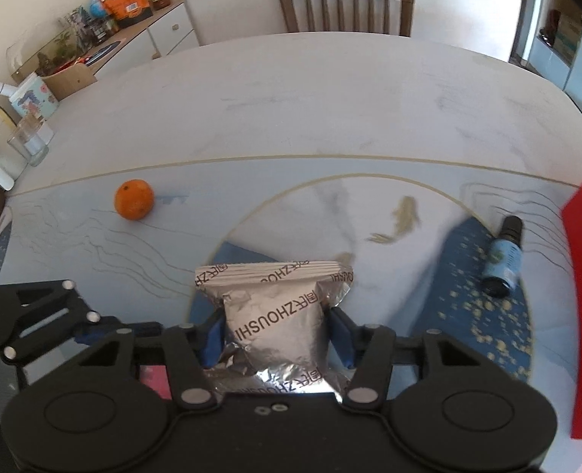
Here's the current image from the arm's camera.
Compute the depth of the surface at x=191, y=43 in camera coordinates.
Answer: 86.3 centimetres.
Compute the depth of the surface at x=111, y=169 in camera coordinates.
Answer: 27.6 centimetres.
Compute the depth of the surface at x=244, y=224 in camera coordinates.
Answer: 21.1 centimetres.
